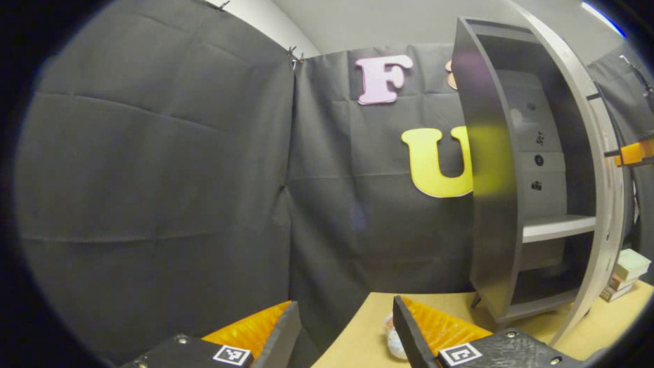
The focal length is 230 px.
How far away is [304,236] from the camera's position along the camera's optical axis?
39.39 inches

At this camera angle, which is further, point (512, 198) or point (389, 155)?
point (389, 155)

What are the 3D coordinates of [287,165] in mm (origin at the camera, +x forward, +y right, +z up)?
(1091, -196, 102)

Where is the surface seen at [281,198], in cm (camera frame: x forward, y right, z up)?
(101.3, -20.9, -7.2)

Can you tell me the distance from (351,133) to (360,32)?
2.274 meters

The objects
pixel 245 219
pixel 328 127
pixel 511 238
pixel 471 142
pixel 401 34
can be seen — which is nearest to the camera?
pixel 511 238

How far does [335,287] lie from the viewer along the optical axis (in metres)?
0.949

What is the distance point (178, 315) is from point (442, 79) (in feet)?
4.985

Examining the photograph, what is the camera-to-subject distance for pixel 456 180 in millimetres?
783

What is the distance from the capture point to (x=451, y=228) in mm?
782

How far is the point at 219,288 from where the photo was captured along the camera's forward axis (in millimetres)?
636

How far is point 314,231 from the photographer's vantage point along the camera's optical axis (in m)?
0.991

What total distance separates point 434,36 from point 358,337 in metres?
3.203

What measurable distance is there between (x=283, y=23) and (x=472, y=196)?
259.5 centimetres

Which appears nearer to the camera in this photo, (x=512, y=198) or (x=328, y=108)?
(x=512, y=198)

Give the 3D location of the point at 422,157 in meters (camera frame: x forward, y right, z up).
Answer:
(0.859, 0.389, 0.124)

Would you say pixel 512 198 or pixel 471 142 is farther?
pixel 471 142

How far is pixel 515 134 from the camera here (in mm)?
317

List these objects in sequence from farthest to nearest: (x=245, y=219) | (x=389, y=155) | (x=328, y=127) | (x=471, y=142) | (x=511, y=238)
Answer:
(x=328, y=127) → (x=389, y=155) → (x=245, y=219) → (x=471, y=142) → (x=511, y=238)

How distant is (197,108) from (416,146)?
0.870m

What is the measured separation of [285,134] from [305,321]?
3.672 feet

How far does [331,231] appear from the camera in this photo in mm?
968

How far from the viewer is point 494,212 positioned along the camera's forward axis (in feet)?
1.435
